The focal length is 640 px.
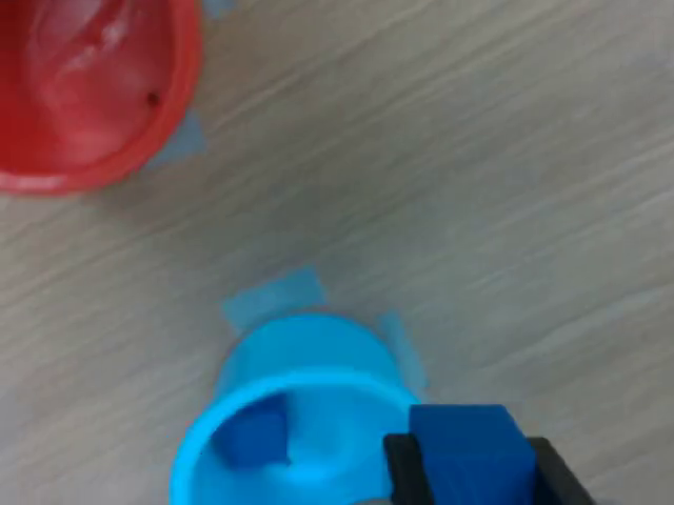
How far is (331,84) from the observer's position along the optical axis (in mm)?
256

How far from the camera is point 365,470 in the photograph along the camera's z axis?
289mm

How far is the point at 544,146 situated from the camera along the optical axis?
0.27 meters

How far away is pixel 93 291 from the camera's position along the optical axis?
27.4cm

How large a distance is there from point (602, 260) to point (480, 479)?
174 millimetres

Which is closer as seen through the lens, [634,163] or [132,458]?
[634,163]

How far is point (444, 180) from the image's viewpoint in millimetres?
270

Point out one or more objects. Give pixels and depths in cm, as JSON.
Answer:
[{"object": "red cup", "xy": [88, 91], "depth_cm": 24.4}, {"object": "light blue cup", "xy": [285, 421], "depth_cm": 28.4}, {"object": "dark blue cube", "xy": [468, 456], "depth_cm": 14.1}]

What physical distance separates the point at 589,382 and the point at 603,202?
86mm

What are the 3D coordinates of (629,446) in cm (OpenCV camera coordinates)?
(14.3, 9.4, 31.6)

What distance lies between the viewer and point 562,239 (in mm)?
282

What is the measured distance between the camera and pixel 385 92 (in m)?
0.26

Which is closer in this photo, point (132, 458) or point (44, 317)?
point (44, 317)

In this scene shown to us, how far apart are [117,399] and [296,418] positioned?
80 millimetres

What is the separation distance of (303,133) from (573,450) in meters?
0.20

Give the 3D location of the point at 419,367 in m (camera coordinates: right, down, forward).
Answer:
(0.038, 0.052, 0.296)

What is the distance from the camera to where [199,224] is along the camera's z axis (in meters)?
0.27

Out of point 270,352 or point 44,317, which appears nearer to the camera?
point 270,352
